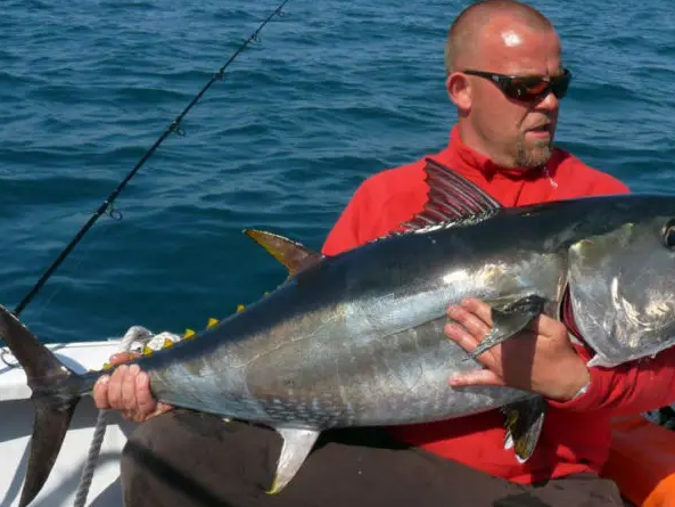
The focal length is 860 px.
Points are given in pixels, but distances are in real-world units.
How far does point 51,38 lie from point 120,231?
1172cm

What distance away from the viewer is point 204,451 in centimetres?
266

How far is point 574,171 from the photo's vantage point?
3001 millimetres

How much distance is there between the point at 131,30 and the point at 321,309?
60.3 feet

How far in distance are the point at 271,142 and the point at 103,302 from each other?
457 centimetres

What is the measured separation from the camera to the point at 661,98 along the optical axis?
14.2 meters

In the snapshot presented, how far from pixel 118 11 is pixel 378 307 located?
75.1 feet

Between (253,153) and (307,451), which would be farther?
(253,153)

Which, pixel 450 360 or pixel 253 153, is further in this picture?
pixel 253 153

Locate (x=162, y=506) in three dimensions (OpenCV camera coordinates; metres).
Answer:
(-0.52, 0.75, 2.59)

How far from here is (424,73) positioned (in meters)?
15.5

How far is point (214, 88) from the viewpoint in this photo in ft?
44.5

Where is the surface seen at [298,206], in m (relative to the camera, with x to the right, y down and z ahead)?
(-0.36, -0.43, 8.05)

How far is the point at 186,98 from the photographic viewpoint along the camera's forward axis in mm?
12497

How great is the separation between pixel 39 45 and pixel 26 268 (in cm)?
1109

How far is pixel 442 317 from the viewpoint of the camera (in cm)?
238

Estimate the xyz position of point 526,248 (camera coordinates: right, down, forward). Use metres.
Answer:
(0.52, -0.01, 2.35)

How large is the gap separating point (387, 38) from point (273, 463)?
1844cm

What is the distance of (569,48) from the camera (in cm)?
1959

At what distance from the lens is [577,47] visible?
19952mm

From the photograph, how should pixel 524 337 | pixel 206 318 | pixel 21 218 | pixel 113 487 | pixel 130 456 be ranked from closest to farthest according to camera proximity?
pixel 524 337, pixel 130 456, pixel 113 487, pixel 206 318, pixel 21 218

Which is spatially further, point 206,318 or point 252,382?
point 206,318

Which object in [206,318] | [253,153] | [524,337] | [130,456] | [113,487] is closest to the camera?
[524,337]
